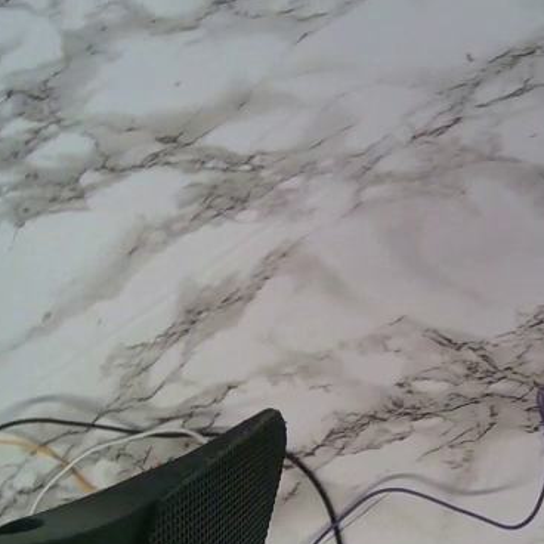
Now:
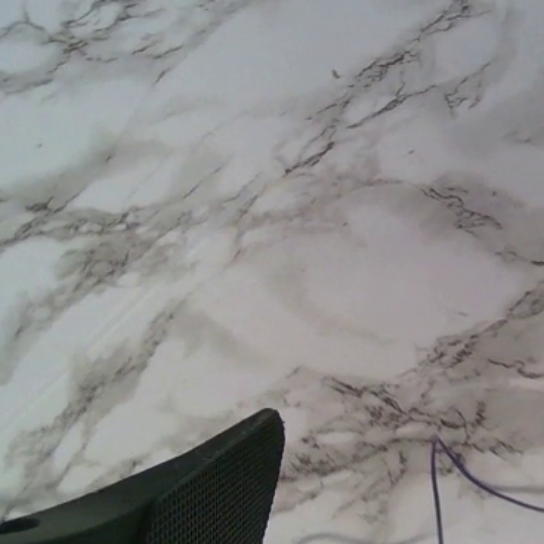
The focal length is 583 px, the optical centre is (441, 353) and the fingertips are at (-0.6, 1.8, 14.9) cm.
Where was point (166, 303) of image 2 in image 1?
[280, 242]
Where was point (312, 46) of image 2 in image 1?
[450, 30]
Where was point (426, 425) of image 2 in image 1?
[519, 384]
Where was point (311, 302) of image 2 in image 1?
[422, 258]
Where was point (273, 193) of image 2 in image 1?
[398, 155]
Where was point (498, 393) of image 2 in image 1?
out of view
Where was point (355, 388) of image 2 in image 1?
[455, 342]
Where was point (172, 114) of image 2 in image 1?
[309, 72]
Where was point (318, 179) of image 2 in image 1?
[442, 149]
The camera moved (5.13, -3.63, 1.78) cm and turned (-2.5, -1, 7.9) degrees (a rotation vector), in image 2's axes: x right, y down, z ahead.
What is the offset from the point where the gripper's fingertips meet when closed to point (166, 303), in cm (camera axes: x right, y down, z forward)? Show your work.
In image 1: (280, 242)
Lens distortion: small
Corrected for the turn = (280, 242) rotated by (2.5, 1, -7.9) degrees = (274, 239)
Shift in x = 274 − 166 = 108 px
Pixels from centre = 274 − 441 = -167 px
Depth = (focal length × move right − pixels from centre × move ahead) ÷ shift = (583 × 5.13 − (-167) × 1.78) ÷ 108 = (2990.79 − (-297.26)) ÷ 108 = 3288.05 ÷ 108 = 30.4 cm
Right of the camera ≈ -14.6 cm
Down from the camera ≈ -2.6 cm
From the fingertips = (right, down, depth) − fingertips = (-14.6, -2.6, 30.4) − (-0.6, 1.8, 14.9) = (-14.0, -4.4, 15.5) cm
Would the fingertips close on that exact spot? no
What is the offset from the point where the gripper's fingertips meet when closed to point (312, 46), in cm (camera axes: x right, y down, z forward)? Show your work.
In image 1: (450, 30)
Lens distortion: small
Corrected for the turn = (450, 30) rotated by (2.5, 1, -7.9) degrees = (413, -3)
Shift in x = 413 − 312 = 101 px
Pixels from centre = 413 − 441 = -28 px
Depth = (focal length × move right − pixels from centre × move ahead) ÷ shift = (583 × 5.13 − (-28) × 1.78) ÷ 101 = (2990.79 − (-49.84)) ÷ 101 = 3040.63 ÷ 101 = 30.1 cm
Right of the camera ≈ -6.8 cm
Down from the camera ≈ -16.0 cm
From the fingertips = (right, down, depth) − fingertips = (-6.8, -16.0, 30.1) − (-0.6, 1.8, 14.9) = (-6.2, -17.8, 15.2) cm
Would the fingertips close on that exact spot? no
